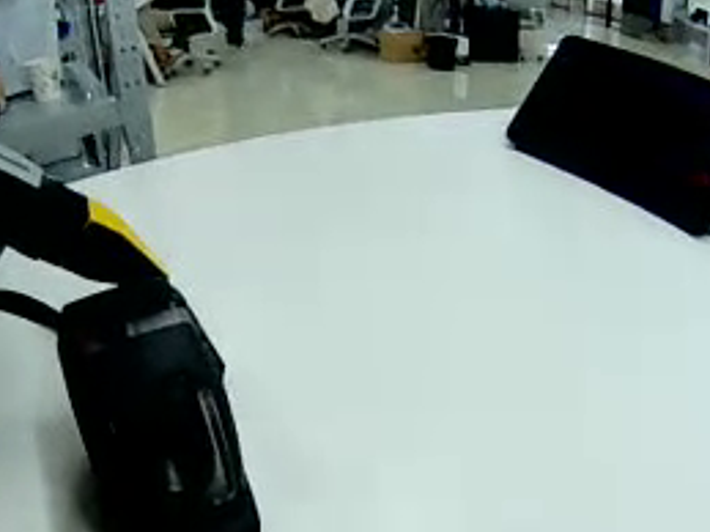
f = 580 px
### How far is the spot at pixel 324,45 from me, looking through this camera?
189.4 in

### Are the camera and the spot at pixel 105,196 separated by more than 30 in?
no

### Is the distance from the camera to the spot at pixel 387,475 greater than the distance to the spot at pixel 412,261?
no

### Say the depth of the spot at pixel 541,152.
21.4 in

